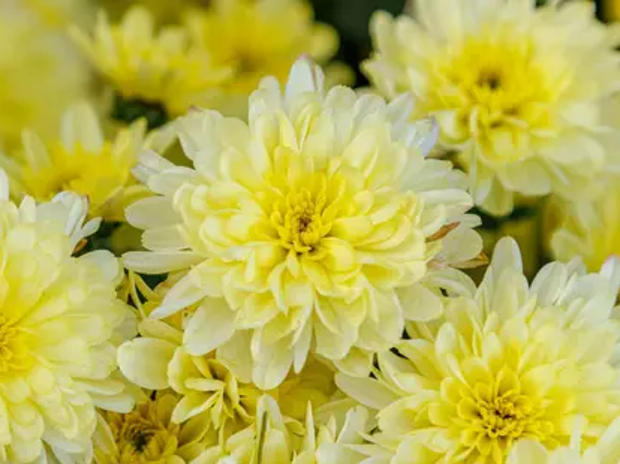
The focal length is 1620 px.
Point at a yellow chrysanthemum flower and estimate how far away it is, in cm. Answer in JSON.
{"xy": [304, 225], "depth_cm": 26.3}
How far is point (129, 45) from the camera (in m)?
0.36
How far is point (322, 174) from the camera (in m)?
0.27
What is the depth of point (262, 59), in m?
0.40
